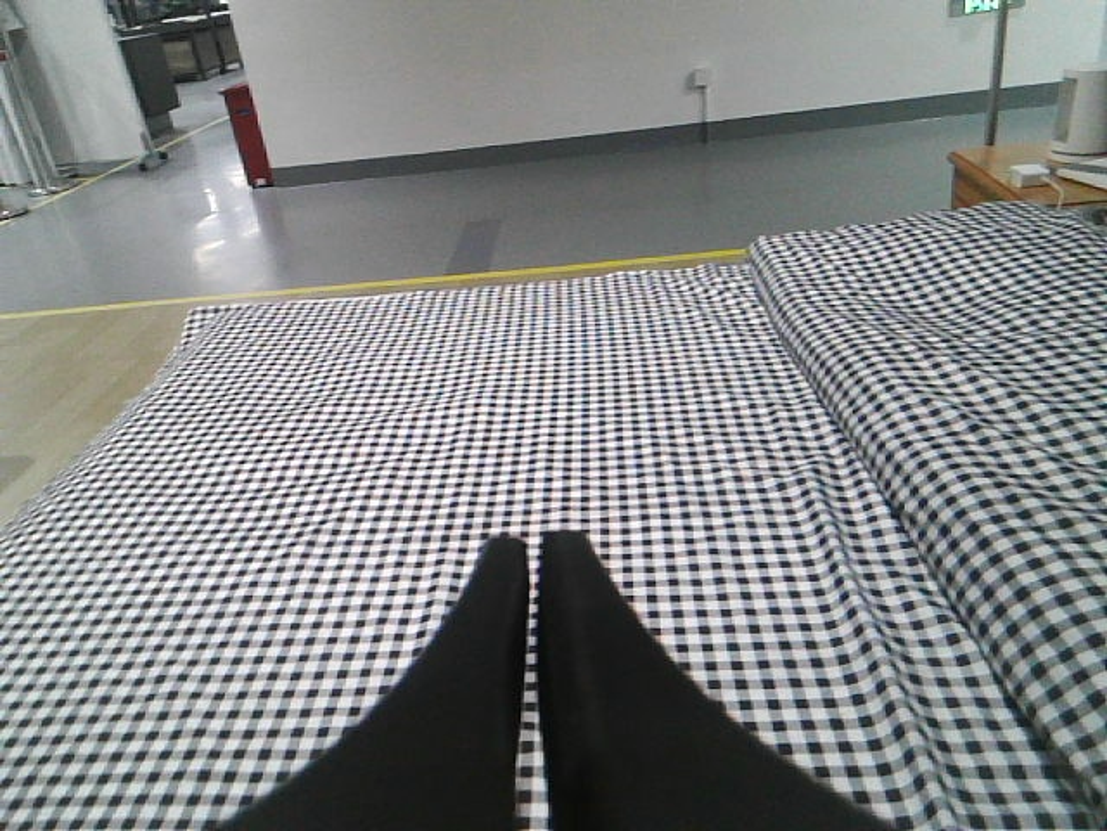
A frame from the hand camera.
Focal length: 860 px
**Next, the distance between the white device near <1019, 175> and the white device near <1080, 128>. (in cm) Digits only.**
20.3

